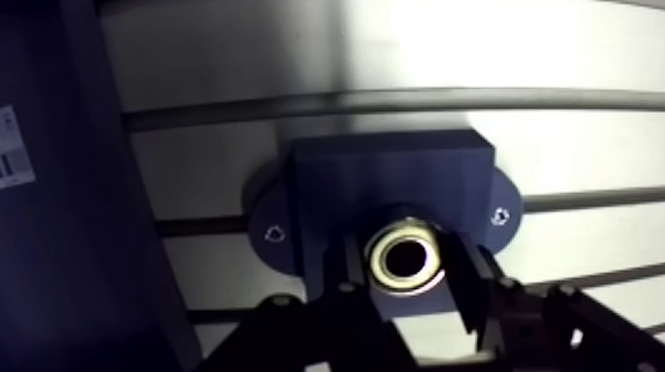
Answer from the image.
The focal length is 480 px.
Input: Estimate how far from the lens the spot at x=48, y=258 is.
a: 182.8 cm b: 87.5 cm c: 20.0 cm d: 41.8 cm
Output: c
Input: need distance the spot at x=48, y=258 to the spot at x=477, y=197
a: 3.2 cm b: 19.6 cm c: 10.7 cm d: 5.9 cm
Output: b
Input: What's the z-distance of the spot at x=477, y=197 from the camera?
a: 26.6 cm b: 17.8 cm c: 11.9 cm
Output: b
Input: Estimate how far from the lens the spot at x=515, y=82 is.
a: 18.7 cm b: 35.3 cm
Output: a
Input: distance camera the spot at x=396, y=87
a: 11.6 cm b: 18.5 cm c: 47.5 cm d: 29.7 cm
Output: b
Input: How far is the spot at x=539, y=160 from where the picture was taken?
a: 20.2 cm b: 38.9 cm c: 10.5 cm
Output: a
